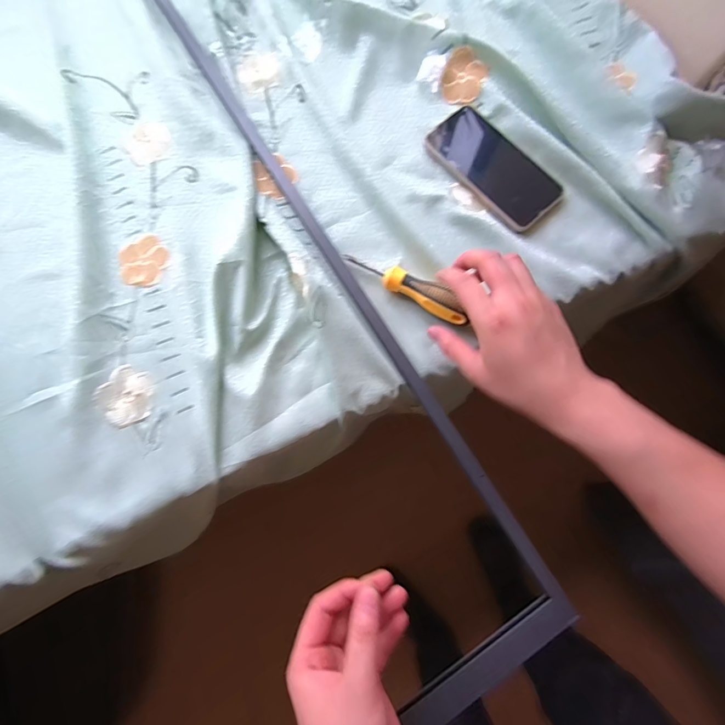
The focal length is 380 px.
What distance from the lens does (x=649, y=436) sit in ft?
0.916

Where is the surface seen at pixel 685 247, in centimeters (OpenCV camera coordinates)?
(36.0, -12.8, 42.8)

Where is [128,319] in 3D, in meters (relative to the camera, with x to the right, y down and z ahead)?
(-0.259, -0.047, 0.425)

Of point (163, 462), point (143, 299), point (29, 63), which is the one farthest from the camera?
point (29, 63)

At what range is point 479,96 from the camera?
46.6cm

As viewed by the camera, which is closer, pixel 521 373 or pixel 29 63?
pixel 521 373

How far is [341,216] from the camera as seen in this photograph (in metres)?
0.447

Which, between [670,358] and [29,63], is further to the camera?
[670,358]

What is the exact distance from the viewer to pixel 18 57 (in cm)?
48.4

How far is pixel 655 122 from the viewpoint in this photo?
1.384 ft

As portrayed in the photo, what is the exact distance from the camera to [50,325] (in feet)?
1.394

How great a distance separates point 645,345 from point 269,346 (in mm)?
1409

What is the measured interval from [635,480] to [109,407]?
489 millimetres

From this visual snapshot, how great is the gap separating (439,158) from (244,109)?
9.58 inches

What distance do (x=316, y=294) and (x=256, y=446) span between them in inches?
6.56

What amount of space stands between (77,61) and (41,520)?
21.54 inches

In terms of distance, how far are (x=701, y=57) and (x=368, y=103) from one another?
406mm

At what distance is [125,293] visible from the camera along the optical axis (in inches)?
17.00

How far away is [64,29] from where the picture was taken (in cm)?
49.6

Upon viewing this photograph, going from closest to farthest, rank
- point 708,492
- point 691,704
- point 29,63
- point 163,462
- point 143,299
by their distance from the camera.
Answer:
1. point 708,492
2. point 163,462
3. point 143,299
4. point 29,63
5. point 691,704

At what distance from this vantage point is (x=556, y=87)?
467 millimetres

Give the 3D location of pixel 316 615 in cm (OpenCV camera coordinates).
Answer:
(-3.5, 19.4, 29.4)

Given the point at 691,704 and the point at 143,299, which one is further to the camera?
the point at 691,704
